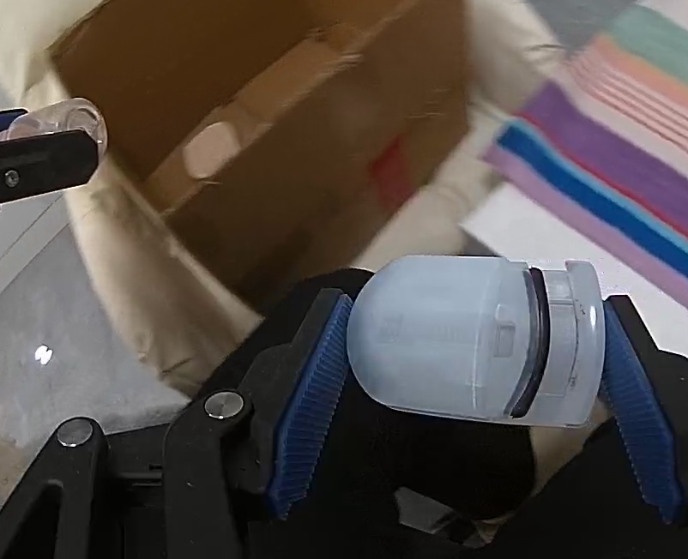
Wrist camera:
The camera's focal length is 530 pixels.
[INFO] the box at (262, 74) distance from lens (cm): 62
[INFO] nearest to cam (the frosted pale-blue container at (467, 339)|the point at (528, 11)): frosted pale-blue container at (467, 339)
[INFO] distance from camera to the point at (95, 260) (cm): 42
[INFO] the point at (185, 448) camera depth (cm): 7
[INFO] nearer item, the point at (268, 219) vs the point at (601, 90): point at (268, 219)
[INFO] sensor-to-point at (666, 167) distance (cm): 40
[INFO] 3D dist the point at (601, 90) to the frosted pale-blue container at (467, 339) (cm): 46
